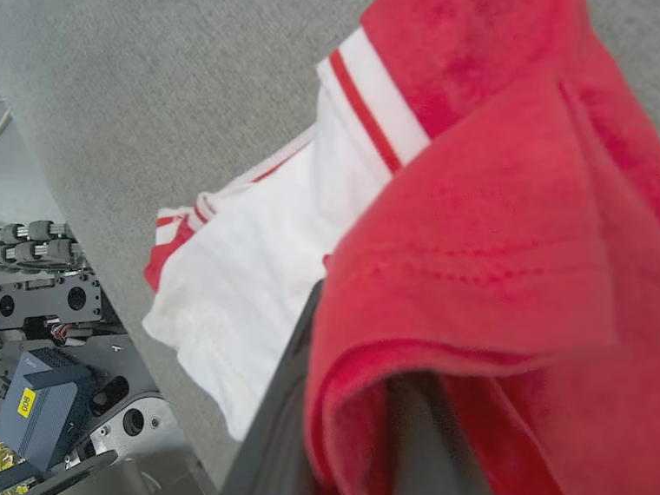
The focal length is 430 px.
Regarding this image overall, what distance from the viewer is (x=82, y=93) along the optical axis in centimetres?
19.7

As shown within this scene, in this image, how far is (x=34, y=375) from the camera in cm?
41.5

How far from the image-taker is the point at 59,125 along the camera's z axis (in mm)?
203

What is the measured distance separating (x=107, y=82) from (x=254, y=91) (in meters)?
0.078

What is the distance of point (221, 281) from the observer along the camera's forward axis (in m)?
0.160

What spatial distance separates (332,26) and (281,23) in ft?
0.067

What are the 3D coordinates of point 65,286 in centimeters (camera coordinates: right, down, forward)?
(-25.7, 3.7, 41.6)

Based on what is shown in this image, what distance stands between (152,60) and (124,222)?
0.227 ft

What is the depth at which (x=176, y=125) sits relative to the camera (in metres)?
0.175

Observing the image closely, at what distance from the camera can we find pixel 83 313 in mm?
411

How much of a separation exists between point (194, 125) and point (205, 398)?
110mm

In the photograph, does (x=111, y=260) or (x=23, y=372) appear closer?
(x=111, y=260)

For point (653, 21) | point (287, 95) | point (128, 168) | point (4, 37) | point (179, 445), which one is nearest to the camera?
point (653, 21)

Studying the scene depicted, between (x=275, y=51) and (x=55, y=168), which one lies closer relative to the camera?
(x=275, y=51)

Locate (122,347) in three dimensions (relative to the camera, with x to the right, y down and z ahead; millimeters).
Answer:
(-213, 102, 435)

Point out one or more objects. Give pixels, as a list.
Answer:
- garment (531,216)

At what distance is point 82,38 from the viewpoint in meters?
0.198

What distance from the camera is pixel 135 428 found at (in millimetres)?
421
